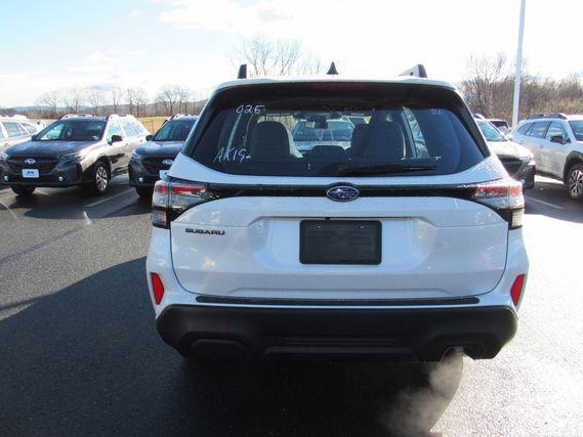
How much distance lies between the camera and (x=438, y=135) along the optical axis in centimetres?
264

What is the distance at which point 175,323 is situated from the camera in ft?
8.30

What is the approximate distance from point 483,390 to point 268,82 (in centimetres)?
221

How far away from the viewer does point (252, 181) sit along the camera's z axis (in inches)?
94.3

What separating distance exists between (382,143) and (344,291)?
80 centimetres

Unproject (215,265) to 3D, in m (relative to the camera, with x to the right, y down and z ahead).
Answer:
(-0.36, 0.22, 2.44)

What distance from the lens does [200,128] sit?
2666 mm

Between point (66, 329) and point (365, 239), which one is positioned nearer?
point (365, 239)

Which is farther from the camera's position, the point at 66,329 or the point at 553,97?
the point at 553,97

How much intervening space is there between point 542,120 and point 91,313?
11810 millimetres

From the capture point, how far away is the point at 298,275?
2.40 meters

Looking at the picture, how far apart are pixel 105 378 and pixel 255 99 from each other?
200 centimetres

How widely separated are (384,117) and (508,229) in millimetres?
845

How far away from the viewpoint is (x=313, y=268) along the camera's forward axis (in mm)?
2403

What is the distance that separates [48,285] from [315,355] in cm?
364

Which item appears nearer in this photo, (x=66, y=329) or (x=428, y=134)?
(x=428, y=134)

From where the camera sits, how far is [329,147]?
2.64 meters

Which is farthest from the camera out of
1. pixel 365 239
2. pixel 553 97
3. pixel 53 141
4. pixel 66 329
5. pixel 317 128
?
pixel 553 97

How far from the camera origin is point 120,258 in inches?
238

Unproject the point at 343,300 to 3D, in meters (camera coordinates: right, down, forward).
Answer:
(0.25, 0.39, 2.42)

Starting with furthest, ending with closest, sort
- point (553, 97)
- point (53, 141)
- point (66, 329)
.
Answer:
point (553, 97), point (53, 141), point (66, 329)

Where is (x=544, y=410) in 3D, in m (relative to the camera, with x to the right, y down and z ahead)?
(1.42, 1.08, 2.86)

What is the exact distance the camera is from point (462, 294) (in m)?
2.44
